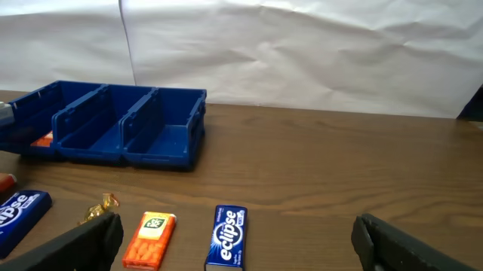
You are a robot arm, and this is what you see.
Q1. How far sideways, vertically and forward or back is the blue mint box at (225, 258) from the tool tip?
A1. 2 centimeters left / 15 centimeters down / 8 centimeters forward

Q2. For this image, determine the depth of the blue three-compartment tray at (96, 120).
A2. around 44 centimeters

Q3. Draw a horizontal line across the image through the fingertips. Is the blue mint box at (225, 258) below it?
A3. yes

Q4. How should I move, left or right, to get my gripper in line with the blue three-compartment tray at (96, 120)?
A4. left

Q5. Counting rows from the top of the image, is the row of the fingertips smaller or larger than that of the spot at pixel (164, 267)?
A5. smaller

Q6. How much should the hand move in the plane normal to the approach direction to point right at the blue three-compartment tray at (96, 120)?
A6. 26 centimeters left / 11 centimeters down

